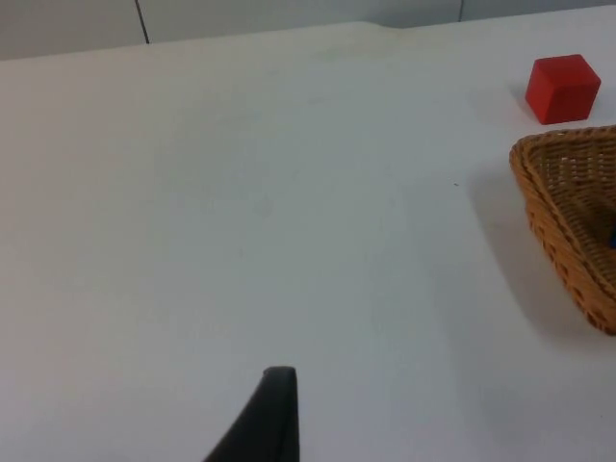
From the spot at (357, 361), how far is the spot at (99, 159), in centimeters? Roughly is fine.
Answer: About 34 cm
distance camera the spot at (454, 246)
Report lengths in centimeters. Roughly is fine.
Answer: About 51 cm
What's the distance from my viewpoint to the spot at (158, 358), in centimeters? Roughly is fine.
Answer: About 45 cm
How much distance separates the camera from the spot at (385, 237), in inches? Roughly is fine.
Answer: About 20 in
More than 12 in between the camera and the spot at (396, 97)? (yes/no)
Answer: Yes
